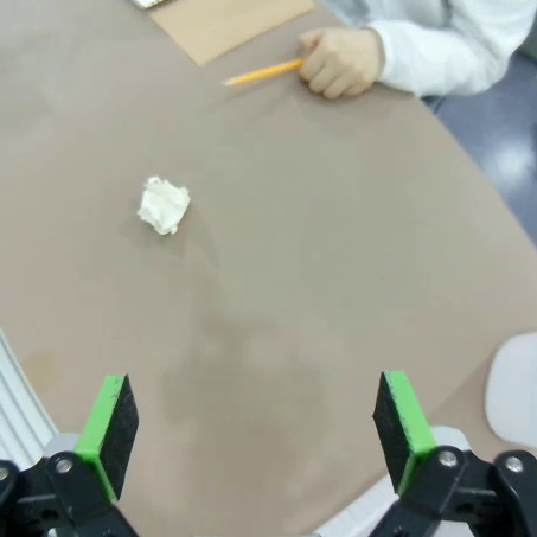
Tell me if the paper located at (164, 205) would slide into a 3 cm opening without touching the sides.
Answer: no
